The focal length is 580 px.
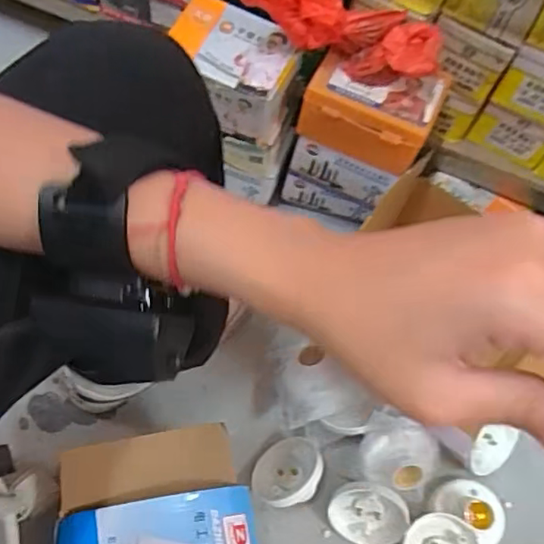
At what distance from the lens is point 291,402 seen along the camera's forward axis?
62.7 centimetres

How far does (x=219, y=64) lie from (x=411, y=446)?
42.2 cm

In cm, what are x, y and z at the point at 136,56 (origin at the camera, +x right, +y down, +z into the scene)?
(-7.5, -11.4, 32.2)

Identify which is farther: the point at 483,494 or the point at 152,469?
the point at 483,494

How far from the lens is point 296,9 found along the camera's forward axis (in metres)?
0.55

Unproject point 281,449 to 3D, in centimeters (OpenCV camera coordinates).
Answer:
(0.8, 19.6, 61.5)

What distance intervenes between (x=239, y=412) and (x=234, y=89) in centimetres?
34.4

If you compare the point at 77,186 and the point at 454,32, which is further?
the point at 454,32

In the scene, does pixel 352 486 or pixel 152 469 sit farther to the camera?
pixel 352 486

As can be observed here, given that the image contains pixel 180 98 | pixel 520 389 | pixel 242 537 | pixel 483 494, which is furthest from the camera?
pixel 483 494

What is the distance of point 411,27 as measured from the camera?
1.876ft

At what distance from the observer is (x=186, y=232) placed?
205mm

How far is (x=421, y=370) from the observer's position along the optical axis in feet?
0.57

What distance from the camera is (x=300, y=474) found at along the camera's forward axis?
588 millimetres

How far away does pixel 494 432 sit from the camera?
636 millimetres

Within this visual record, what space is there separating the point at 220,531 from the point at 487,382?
377 mm

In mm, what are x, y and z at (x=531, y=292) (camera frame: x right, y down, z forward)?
(63, 6, 154)

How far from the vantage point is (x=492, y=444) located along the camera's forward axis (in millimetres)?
636

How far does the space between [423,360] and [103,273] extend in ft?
0.43

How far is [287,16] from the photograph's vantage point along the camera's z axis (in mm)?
561

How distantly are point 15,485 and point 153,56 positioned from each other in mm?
436

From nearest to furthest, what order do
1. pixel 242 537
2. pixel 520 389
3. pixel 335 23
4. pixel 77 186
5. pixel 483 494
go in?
pixel 520 389 → pixel 77 186 → pixel 242 537 → pixel 335 23 → pixel 483 494

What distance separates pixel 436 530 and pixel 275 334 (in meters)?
0.27
